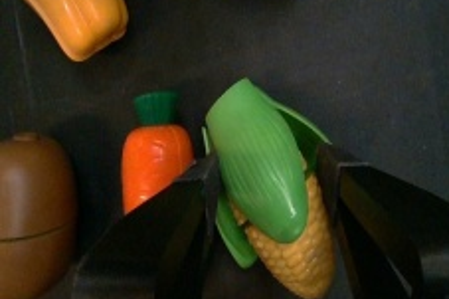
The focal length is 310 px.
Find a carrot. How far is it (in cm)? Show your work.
Location: (157, 153)
Endpoints: (123, 152), (192, 152)
Apparent span = 192 - 123 = 69 px
Actual span ~ 3.0 cm
Distance from the camera = focal length * actual span / apparent span = 310 * 3.0 / 69 = 13.5 cm
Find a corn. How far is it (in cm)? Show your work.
Location: (307, 266)
Endpoints: (260, 257), (329, 231)
Apparent span = sqrt((329 - 260)**2 + (257 - 231)**2) = 74 px
Actual span ~ 3.1 cm
Distance from the camera = focal length * actual span / apparent span = 310 * 3.1 / 74 = 13.0 cm
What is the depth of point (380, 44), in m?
0.171
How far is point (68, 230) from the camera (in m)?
0.142
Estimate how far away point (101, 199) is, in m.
0.170
